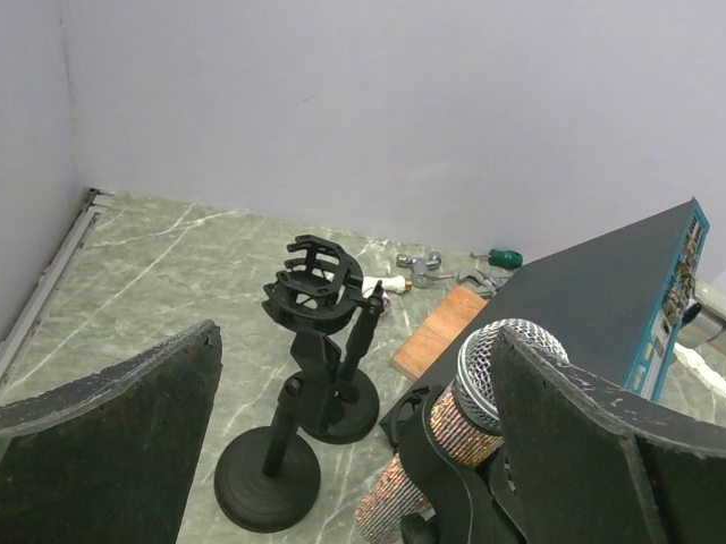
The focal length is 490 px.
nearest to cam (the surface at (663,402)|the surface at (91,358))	the surface at (91,358)
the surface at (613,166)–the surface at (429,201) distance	306 mm
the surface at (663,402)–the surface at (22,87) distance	975 mm
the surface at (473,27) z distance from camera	643 mm
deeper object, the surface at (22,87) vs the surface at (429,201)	the surface at (429,201)
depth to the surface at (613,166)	791 mm
